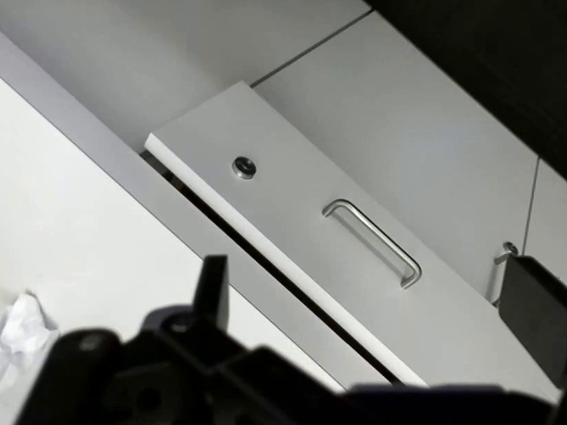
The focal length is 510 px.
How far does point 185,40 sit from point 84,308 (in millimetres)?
340

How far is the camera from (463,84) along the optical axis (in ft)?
3.690

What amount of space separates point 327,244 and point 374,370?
122 millimetres

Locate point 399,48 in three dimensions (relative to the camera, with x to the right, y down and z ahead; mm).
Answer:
(238, -338, 1054)

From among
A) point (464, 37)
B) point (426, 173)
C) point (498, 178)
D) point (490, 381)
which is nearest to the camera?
point (490, 381)

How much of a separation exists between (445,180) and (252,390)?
759 millimetres

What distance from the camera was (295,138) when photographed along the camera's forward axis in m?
0.562

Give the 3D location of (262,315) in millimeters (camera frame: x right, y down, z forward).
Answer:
(-18, 85, 417)

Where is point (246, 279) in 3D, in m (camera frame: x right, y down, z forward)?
(-0.031, 0.057, 0.428)

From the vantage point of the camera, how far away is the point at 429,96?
97.4 centimetres

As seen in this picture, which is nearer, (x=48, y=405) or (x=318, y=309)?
(x=48, y=405)

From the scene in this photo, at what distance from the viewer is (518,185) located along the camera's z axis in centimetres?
95.9

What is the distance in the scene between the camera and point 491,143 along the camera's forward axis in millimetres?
1006

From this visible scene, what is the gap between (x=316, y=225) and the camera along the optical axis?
0.497m

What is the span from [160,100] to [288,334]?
279 mm

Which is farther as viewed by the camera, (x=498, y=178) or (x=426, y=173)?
(x=498, y=178)

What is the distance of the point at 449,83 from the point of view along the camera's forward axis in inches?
42.87

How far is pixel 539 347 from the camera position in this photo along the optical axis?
139 millimetres

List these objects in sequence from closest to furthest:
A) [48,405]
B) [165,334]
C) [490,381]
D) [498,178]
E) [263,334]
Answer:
[48,405] → [165,334] → [263,334] → [490,381] → [498,178]

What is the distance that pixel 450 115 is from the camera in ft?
3.212

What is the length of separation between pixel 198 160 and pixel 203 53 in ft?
0.753

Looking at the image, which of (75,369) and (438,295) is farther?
(438,295)

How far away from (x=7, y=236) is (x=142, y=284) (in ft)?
0.603
